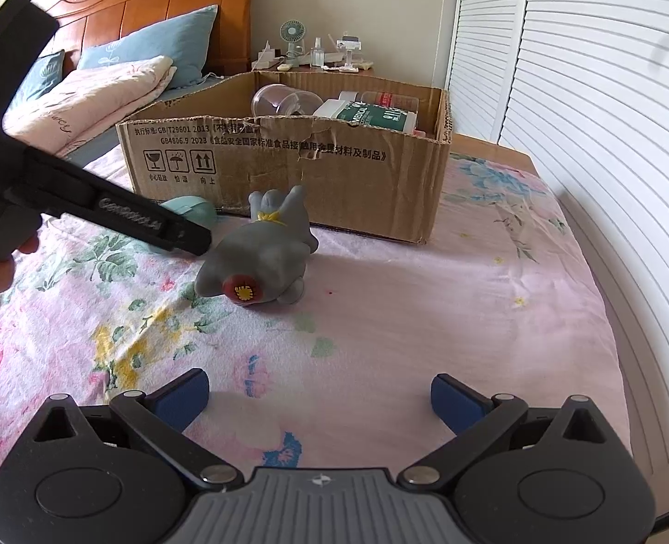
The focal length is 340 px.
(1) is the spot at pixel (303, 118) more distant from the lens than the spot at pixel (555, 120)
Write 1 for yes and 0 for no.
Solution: 0
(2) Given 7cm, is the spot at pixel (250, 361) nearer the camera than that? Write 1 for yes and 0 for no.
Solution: 0
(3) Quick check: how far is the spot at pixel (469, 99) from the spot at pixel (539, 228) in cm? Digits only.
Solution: 97.8
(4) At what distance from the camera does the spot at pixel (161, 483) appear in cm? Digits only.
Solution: 4.7
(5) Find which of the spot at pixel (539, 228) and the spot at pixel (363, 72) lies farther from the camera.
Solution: spot at pixel (363, 72)
